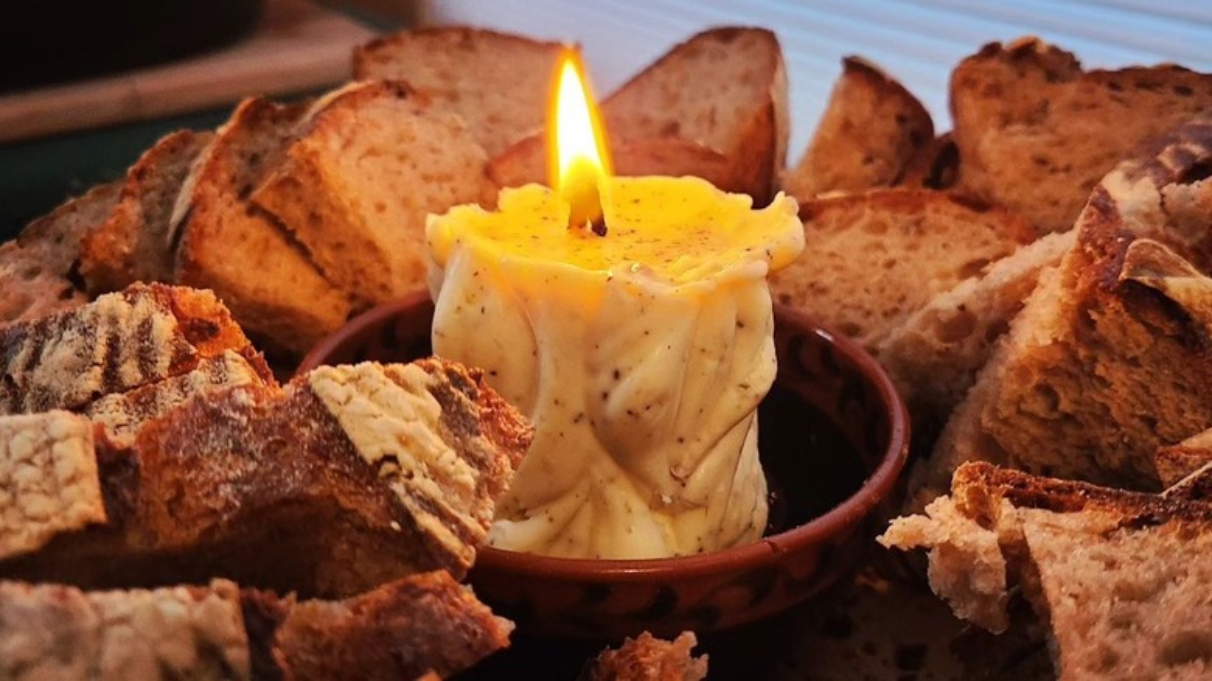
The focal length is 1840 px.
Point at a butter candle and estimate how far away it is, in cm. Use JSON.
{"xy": [620, 356], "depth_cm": 34.4}
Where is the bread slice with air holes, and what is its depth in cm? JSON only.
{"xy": [690, 117], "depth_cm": 49.1}
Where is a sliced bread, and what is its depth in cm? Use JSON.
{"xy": [254, 238], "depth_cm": 42.3}
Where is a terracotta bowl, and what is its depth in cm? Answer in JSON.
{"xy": [729, 585], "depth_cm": 34.4}
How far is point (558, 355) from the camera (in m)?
0.35
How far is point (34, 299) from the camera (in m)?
0.42
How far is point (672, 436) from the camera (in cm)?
35.3
